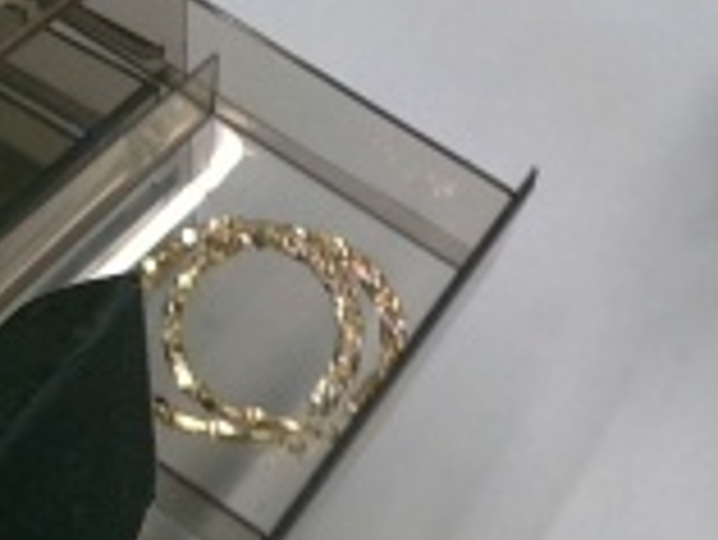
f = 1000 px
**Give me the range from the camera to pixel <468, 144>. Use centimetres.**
That's 31 centimetres.

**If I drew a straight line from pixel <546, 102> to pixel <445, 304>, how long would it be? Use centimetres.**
Approximately 19 centimetres.

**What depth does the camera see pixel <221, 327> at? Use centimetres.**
27 centimetres, roughly.

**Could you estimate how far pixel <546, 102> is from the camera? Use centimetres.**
Maybe 33 centimetres.

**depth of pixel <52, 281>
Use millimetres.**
Looks like 215 millimetres.

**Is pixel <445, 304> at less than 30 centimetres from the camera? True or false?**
true

